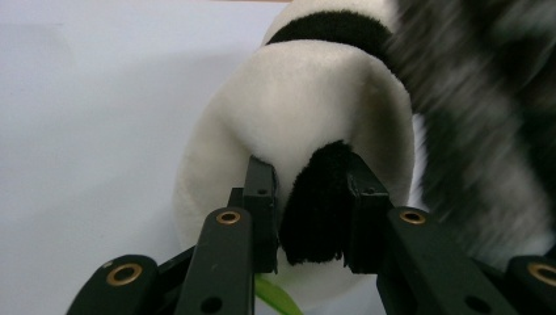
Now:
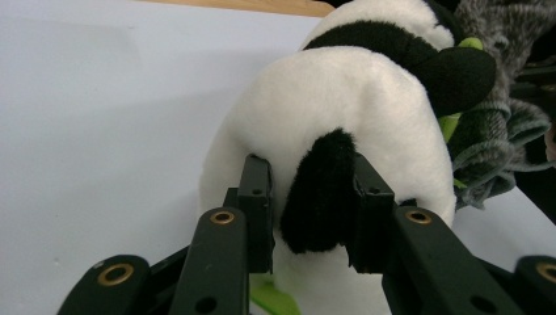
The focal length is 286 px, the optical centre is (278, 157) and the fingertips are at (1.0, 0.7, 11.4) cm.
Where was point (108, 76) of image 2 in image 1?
[37, 76]
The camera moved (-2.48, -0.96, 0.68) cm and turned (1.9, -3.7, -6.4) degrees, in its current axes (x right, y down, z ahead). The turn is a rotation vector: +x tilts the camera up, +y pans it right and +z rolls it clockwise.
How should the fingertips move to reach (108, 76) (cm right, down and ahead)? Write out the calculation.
Match in image 1: (37, 76)
Lens distortion: small
Without the rotation = (37, 76) rotated by (-1.9, 3.7, 6.4) degrees = (78, 66)
Disparity in x = 78 - 108 = -30 px
Pixels from centre = 78 - 278 = -200 px
Depth = (focal length * move right - pixels from centre * move ahead) / disparity = (286 * (-2.48) - (-200) * 0.68) / (-30) = (-709.28 - (-136)) / (-30) = -573.28 / (-30) = 19.1 cm
Right of the camera ~ -11.5 cm
Down from the camera ~ -5.5 cm
From the fingertips = (right, down, depth) - fingertips = (-11.5, -5.5, 19.1) - (1.0, 0.7, 11.4) = (-12.5, -6.2, 7.7) cm
Is that point where the fingertips would close? no
